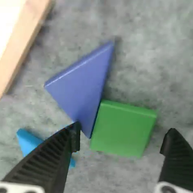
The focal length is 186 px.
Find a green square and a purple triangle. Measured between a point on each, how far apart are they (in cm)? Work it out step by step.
Green square: pixel (123, 128), depth ≈ 11.1 cm
Purple triangle: pixel (80, 87), depth ≈ 10.3 cm
Difference in the image plane ≈ 3.5 cm
Depth difference = 11.1 - 10.3 = 0.8 cm
Distance = √(difference in the image plane² + depth difference²) = √(3.5² + 0.8²) = 3.6 cm
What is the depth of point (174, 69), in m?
0.10
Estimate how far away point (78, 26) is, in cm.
9.5
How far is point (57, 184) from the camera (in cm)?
8.3
